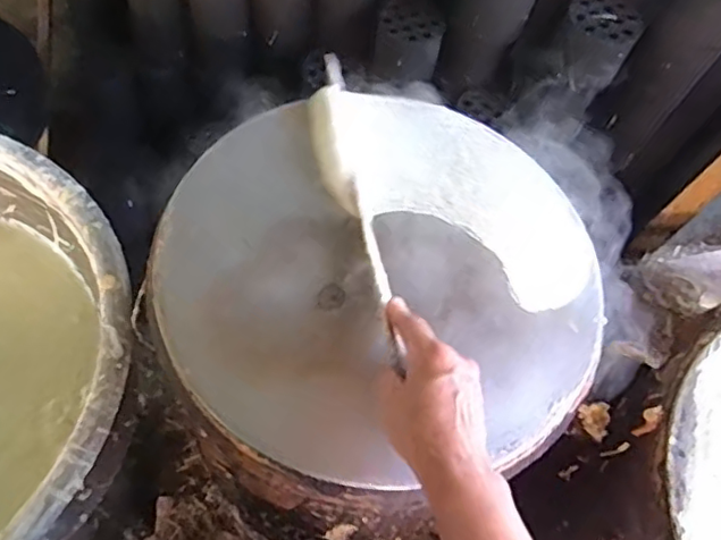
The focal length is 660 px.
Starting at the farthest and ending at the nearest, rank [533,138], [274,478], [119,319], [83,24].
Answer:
[83,24] > [119,319] > [533,138] > [274,478]

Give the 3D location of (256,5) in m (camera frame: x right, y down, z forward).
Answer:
(-0.163, -0.412, 1.023)

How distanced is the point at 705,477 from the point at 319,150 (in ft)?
3.030

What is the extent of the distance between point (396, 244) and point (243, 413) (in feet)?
0.626

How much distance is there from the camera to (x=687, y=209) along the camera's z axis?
4.165ft

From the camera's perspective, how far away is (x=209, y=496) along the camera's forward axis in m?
1.101

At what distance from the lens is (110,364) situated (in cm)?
62.5

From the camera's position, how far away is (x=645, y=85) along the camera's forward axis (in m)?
0.951

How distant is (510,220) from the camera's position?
0.603 m

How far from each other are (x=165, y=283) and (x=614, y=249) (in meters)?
0.363

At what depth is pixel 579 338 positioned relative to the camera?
1.838 feet

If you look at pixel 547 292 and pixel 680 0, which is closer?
pixel 547 292

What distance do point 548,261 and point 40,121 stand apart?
0.816 meters

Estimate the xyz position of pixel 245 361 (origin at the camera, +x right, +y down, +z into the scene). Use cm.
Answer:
(-8.9, 7.1, 51.0)

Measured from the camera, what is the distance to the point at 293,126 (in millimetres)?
604

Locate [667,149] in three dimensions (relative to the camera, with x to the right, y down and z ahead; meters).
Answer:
(0.549, -0.217, 1.228)

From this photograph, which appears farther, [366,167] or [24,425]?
[24,425]

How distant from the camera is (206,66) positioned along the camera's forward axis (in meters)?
1.072

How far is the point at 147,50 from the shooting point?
3.541ft

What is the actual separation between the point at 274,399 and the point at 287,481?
0.060 meters

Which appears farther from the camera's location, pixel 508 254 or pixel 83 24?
pixel 83 24

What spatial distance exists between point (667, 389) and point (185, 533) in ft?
2.710

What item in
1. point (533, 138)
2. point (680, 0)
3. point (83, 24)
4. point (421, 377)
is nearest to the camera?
point (421, 377)
